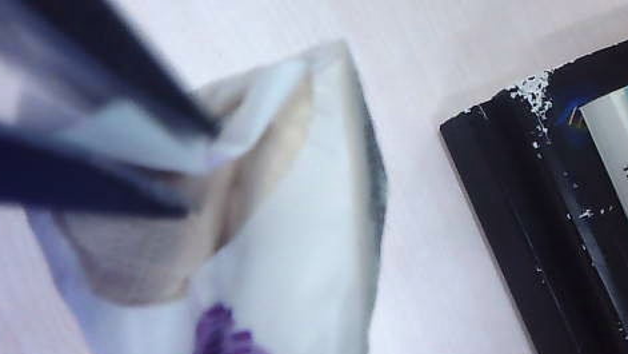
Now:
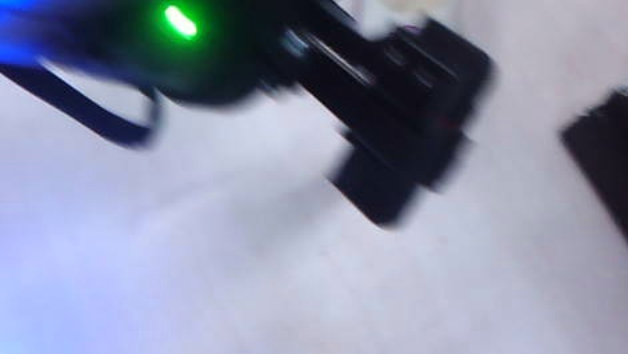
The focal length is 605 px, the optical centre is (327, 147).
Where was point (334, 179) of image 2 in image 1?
moved
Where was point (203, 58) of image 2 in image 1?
moved
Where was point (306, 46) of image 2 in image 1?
moved
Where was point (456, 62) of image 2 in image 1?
moved
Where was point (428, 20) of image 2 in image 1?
moved
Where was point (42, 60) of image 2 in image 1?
moved
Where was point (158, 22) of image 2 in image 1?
out of view
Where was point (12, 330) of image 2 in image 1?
out of view
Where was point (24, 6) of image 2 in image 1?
moved
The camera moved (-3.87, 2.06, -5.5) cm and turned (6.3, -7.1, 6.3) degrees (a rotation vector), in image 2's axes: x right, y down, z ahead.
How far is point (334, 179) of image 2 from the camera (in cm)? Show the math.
In image 1: it moved, so can't triangulate
Depth by eye ≈ 19.0 cm
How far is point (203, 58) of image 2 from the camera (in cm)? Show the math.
In image 1: it moved, so can't triangulate
Depth by eye ≈ 16.1 cm
